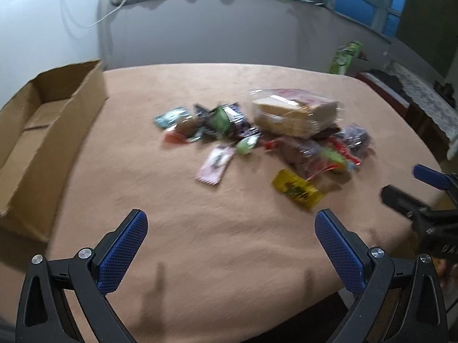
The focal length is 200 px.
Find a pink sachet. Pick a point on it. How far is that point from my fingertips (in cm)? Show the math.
Where the fingertips would meet: at (230, 205), depth ≈ 13.1 cm
Pink sachet: at (215, 164), depth ≈ 19.6 cm
Ahead = object depth - fingertip depth = 19.6 - 13.1 = 6.5 cm
Right of the fingertips ≈ -1.5 cm
Down from the fingertips ≈ -2.4 cm
Distance = √(ahead² + right² + down²) = √(6.5² + (-1.5)² + (-2.4)²) = 7.1 cm
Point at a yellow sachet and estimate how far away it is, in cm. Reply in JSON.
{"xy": [297, 188], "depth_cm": 17.4}
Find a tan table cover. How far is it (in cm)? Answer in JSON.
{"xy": [222, 278], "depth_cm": 12.5}
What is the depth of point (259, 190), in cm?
18.5
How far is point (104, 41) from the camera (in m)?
0.558
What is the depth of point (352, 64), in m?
0.781
